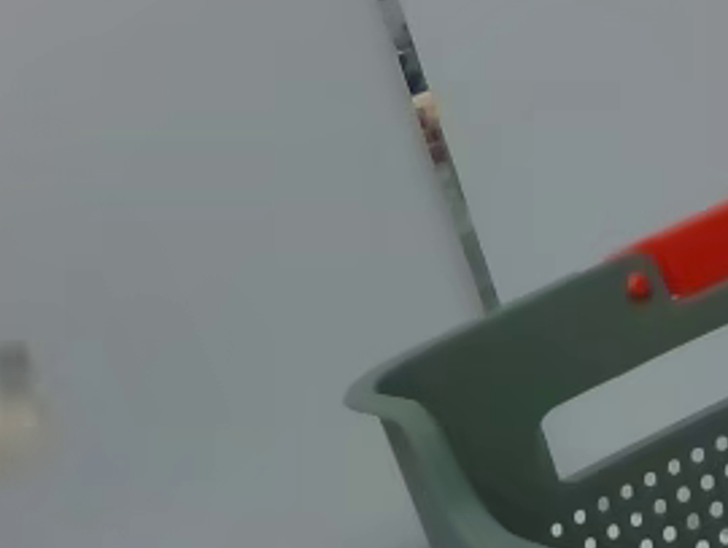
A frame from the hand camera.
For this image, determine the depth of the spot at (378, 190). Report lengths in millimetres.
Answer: 919 millimetres.
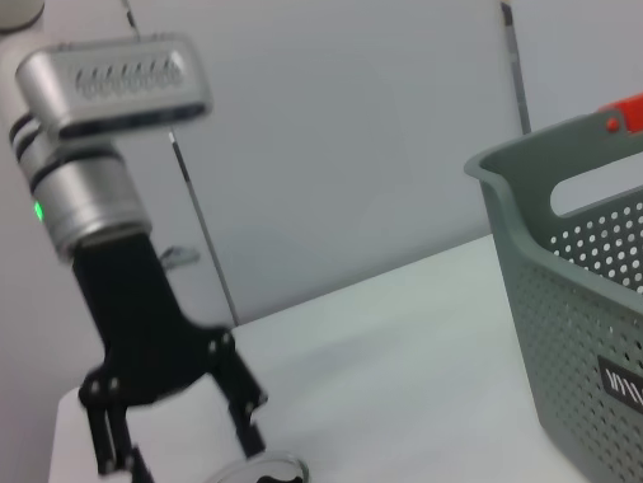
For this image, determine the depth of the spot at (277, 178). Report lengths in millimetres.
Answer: 870 millimetres.
